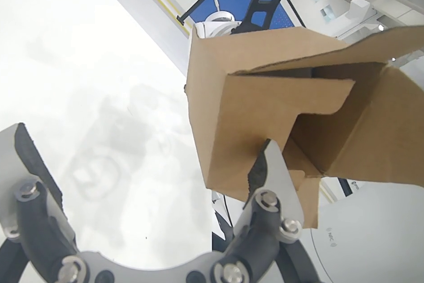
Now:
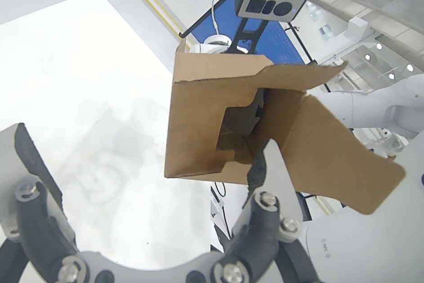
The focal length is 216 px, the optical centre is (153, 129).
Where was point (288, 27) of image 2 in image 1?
[290, 8]
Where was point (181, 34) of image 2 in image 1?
[179, 18]
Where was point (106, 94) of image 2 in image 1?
[100, 81]
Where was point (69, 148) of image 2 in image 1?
[62, 141]
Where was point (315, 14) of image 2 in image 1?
out of view
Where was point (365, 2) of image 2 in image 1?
out of view
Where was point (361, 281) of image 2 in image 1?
[367, 270]
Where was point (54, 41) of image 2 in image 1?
[41, 25]
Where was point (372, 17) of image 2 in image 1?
out of view
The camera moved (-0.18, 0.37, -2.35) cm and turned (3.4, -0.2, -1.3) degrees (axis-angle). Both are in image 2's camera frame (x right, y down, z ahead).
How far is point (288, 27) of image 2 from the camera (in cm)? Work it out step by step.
Match in image 1: (290, 8)
Lens distortion: too large to triangulate
Depth ≈ 267.2 cm
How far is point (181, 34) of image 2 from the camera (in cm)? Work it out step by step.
Match in image 1: (179, 18)
Lens distortion: small
Without the rotation = (179, 18) rotated by (-3.4, 0.2, 1.3) degrees = (181, 34)
Shift in x = 181 - 181 = 0 px, too small to triangulate
Depth ≈ 304.8 cm
